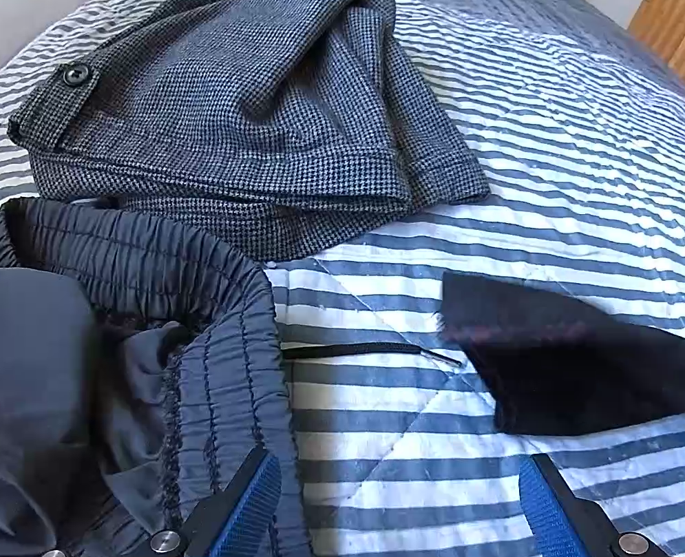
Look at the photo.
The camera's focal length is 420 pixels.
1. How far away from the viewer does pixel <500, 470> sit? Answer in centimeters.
Its depth is about 16.3 centimeters.
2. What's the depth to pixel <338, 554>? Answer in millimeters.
137 millimeters.
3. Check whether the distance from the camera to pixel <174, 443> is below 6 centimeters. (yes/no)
no
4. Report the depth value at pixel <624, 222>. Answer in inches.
The depth is 10.6 inches.
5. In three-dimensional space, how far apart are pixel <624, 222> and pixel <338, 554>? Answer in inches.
About 11.5 inches apart.
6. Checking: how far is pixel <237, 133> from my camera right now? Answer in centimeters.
That's 21.7 centimeters.
